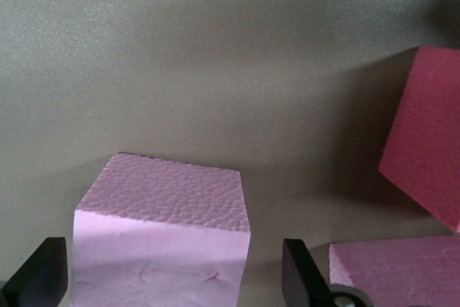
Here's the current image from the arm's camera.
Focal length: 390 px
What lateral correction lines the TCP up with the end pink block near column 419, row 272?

107 millimeters to the right, roughly.

